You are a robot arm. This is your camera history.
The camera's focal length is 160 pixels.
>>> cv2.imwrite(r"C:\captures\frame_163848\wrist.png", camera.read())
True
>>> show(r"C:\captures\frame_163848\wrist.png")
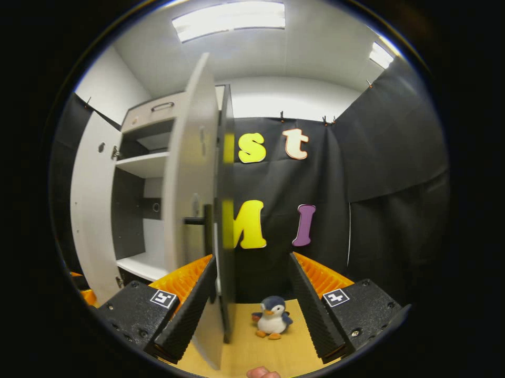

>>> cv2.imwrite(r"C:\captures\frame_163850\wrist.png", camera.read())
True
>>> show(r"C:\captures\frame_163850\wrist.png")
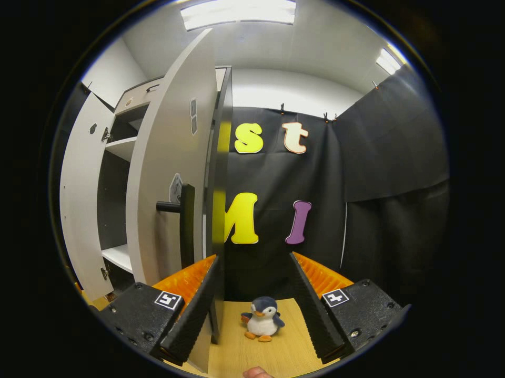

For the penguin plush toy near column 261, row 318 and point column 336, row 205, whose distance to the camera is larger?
point column 336, row 205

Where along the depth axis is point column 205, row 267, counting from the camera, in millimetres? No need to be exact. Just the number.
120

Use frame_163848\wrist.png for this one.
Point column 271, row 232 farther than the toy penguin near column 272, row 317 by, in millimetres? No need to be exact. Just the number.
607

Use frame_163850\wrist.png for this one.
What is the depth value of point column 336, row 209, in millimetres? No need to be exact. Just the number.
1030

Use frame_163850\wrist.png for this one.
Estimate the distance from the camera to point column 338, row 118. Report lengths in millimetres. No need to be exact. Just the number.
1083

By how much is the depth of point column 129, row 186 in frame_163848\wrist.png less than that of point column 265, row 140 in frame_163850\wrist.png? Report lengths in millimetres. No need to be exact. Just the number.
487

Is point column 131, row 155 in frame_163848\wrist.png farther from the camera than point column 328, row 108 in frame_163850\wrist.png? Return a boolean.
False

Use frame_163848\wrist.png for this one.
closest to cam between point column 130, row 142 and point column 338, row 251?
point column 130, row 142

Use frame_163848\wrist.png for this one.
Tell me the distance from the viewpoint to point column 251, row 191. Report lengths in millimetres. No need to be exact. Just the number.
1043

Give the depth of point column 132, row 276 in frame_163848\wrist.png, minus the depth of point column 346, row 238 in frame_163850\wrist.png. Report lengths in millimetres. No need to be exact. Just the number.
-499

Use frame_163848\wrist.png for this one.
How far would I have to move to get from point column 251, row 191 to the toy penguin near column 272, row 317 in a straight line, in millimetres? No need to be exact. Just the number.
844

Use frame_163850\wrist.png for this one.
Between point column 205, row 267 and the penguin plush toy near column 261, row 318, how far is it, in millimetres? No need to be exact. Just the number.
479

